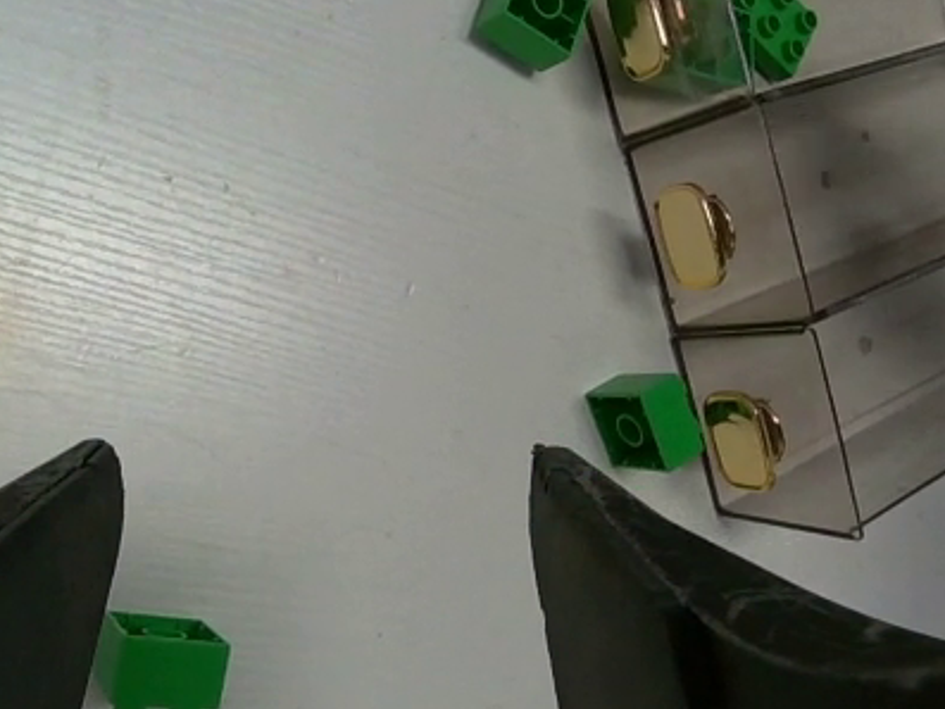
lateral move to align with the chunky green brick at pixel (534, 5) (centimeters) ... right 6.7
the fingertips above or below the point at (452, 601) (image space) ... above
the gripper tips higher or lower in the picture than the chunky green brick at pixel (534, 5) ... lower
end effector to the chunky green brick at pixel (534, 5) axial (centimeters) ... 22.6
